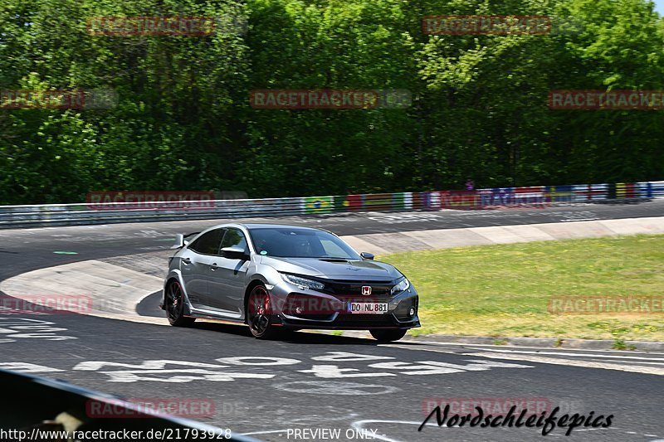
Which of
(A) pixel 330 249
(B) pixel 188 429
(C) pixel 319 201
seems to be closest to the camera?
(B) pixel 188 429

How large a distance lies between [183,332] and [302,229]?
7.58 ft

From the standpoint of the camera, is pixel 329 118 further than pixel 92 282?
Yes

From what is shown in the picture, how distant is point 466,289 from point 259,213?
20.6 meters

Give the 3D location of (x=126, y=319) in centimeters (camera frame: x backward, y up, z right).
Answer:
(-1464, -156, -324)

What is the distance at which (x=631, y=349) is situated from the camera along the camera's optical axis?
40.6 feet

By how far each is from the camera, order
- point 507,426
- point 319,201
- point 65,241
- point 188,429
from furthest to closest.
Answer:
1. point 319,201
2. point 65,241
3. point 507,426
4. point 188,429

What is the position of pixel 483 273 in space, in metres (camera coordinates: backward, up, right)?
(-24.88, -1.40, 4.06)

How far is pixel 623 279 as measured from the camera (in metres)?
23.1

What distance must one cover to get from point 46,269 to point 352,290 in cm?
1297

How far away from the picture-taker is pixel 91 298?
19.6 m

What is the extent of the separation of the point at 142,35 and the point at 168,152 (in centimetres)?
614

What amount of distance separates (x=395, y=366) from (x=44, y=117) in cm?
3889

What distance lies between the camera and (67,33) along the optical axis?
48438mm

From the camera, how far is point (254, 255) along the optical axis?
40.0ft

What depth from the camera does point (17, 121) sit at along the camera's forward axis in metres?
43.3

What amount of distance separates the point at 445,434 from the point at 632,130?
56169 millimetres

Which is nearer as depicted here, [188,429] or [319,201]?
[188,429]

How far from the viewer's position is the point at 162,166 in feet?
158

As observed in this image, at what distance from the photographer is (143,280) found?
2386 cm

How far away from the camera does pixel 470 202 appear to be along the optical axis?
47656 mm

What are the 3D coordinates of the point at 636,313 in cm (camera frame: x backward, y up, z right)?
(-1652, -165, 541)

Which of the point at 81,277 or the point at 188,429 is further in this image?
the point at 81,277
